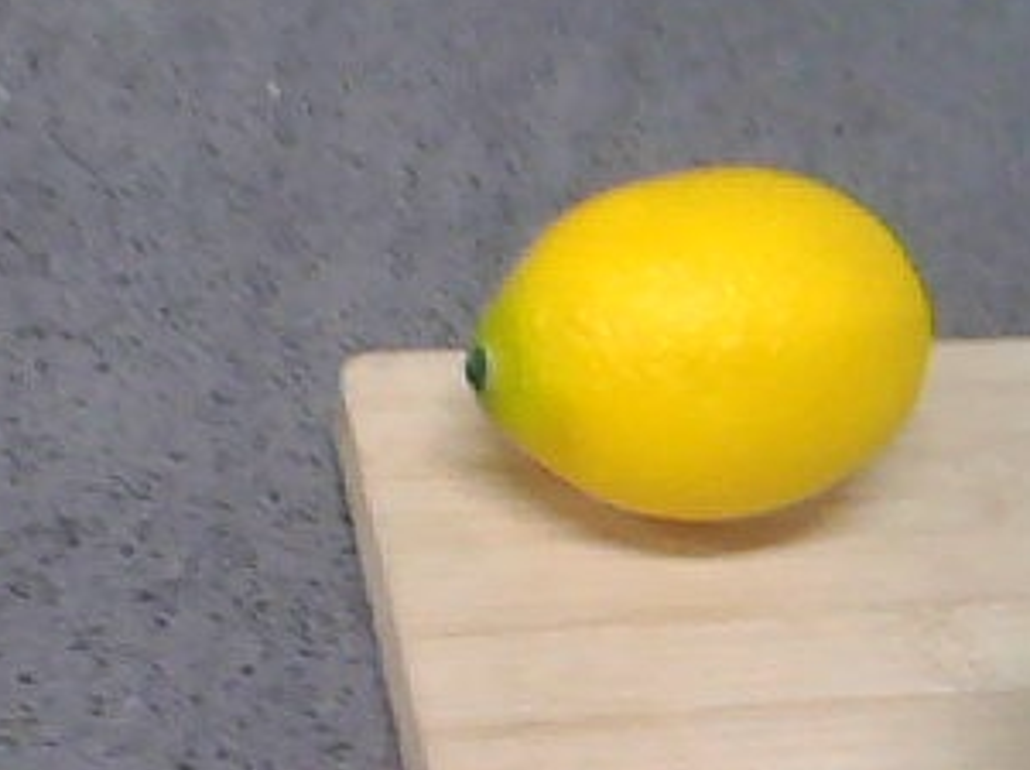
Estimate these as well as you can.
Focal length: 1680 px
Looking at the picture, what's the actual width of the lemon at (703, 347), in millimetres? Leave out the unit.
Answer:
72
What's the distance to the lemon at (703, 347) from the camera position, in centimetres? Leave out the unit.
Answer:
29.0
